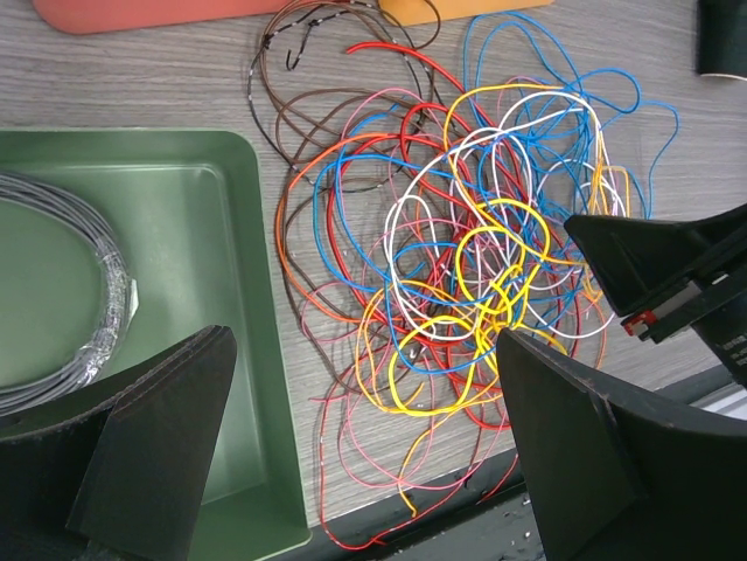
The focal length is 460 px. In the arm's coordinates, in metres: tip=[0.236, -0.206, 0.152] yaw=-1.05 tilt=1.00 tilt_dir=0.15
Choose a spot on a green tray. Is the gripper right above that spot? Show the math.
Green tray: at (251, 257)
Where the gripper would land: (278, 323)
Offset right in the image ≈ -0.009 m
Offset up in the image ≈ 0.033 m
Image right, in the arm's axes = (cos(yaw), sin(yaw)) = (cos(-1.05), sin(-1.05)) = (0.498, -0.867)
Image up, in the arm's axes = (-sin(yaw), cos(yaw)) = (0.867, 0.498)
Move = offset right · image right + offset up · image up = -0.009 · (0.498, -0.867) + 0.033 · (0.867, 0.498) = (0.024, 0.024) m
Goal = tip + move = (0.236, -0.206) + (0.024, 0.024) = (0.260, -0.182) m
Length of the move = √(0.024² + 0.024²) = 0.034 m
Lined up (within 0.02 m)? 0.034 ≥ 0.02, so no
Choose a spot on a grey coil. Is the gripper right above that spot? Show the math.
Grey coil: at (111, 286)
Where the gripper would land: (278, 323)
Offset right in the image ≈ -0.073 m
Offset up in the image ≈ 0.018 m
Image right, in the arm's axes = (cos(yaw), sin(yaw)) = (cos(-1.05), sin(-1.05)) = (0.498, -0.867)
Image up, in the arm's axes = (-sin(yaw), cos(yaw)) = (0.867, 0.498)
Move = offset right · image right + offset up · image up = -0.073 · (0.498, -0.867) + 0.018 · (0.867, 0.498) = (-0.021, 0.072) m
Goal = tip + move = (0.236, -0.206) + (-0.021, 0.072) = (0.215, -0.134) m
Length of the move = √((-0.021)² + 0.072²) = 0.075 m
Lined up (within 0.02 m)? 0.075 ≥ 0.02, so no
